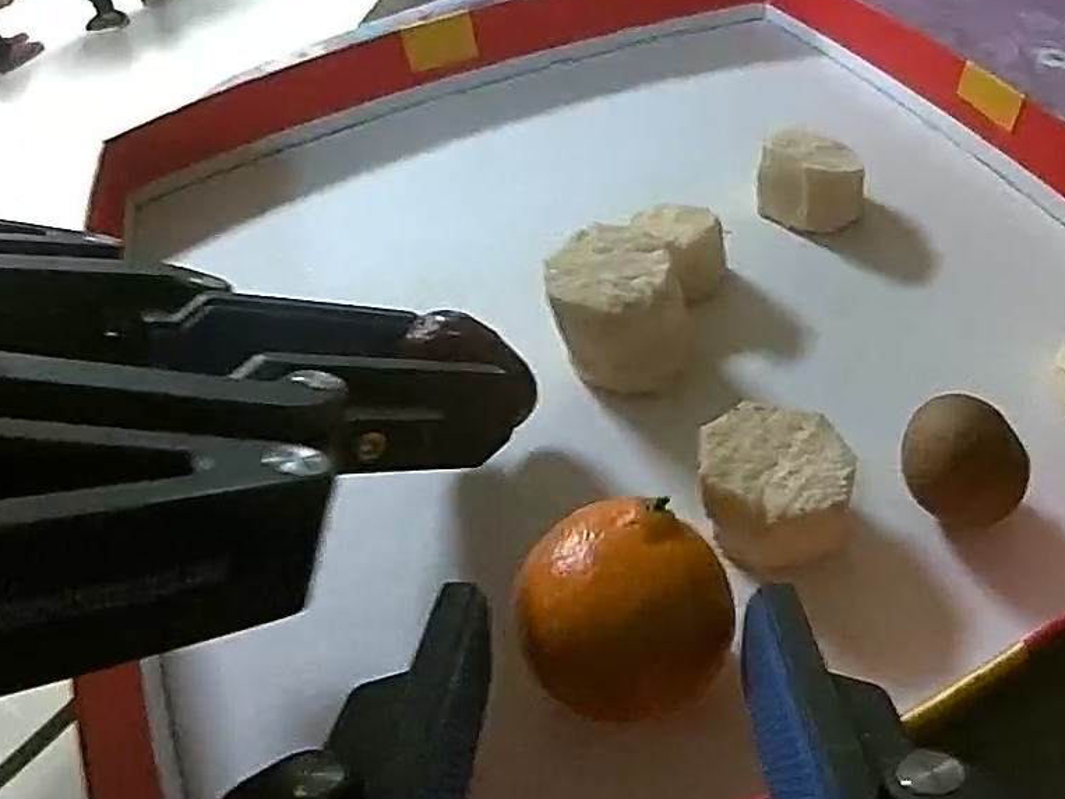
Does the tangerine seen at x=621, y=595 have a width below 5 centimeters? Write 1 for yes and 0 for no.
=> 1
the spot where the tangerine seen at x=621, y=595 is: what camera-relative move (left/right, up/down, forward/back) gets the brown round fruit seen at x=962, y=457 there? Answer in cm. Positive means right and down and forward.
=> (-6.1, +1.5, -3.3)
